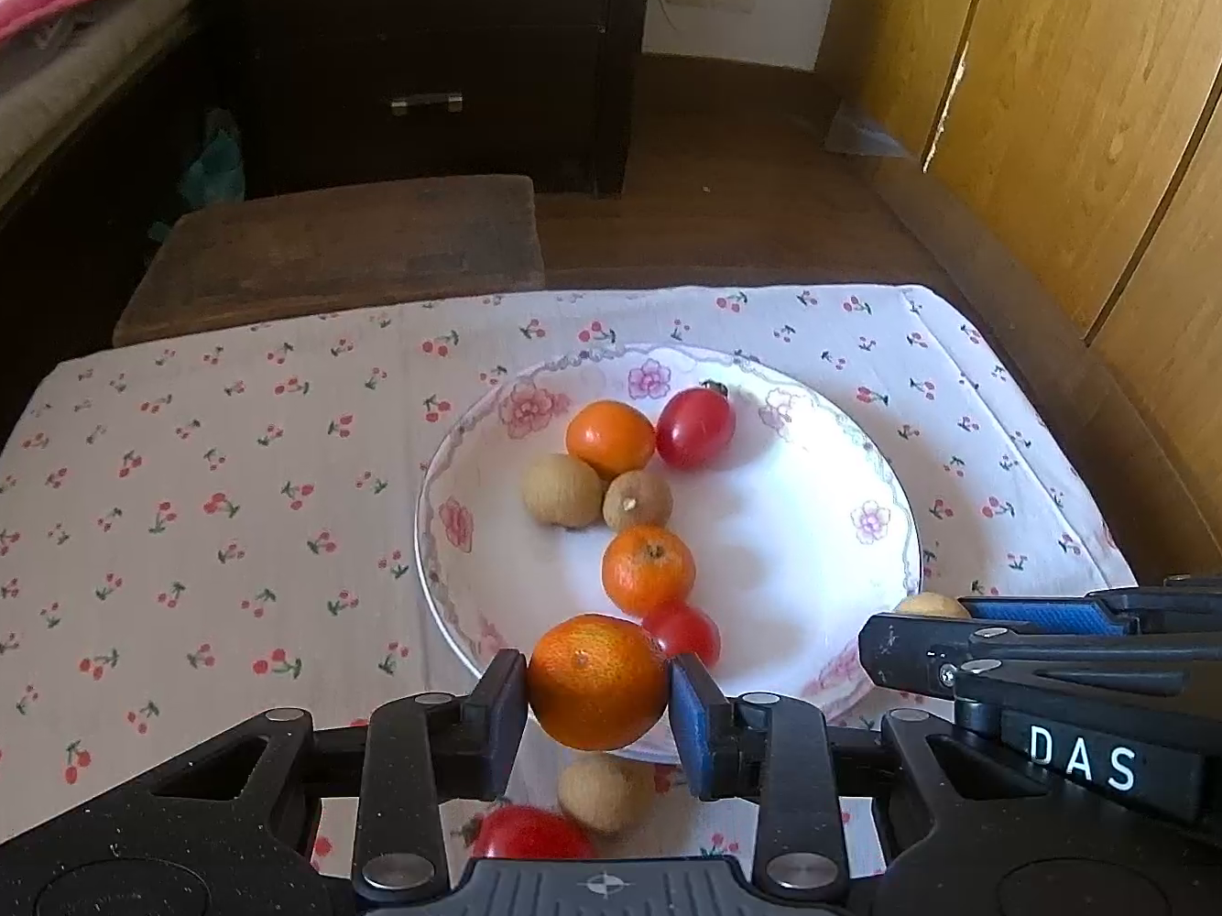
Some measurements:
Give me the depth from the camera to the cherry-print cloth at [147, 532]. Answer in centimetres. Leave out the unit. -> 25.7
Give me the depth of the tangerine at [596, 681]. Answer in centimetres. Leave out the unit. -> 14.1
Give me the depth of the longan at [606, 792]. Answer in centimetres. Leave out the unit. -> 19.1
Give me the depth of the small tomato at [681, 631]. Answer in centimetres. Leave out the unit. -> 21.8
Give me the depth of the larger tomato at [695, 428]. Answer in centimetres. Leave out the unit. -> 27.6
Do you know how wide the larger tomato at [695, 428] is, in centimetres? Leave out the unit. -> 3.3
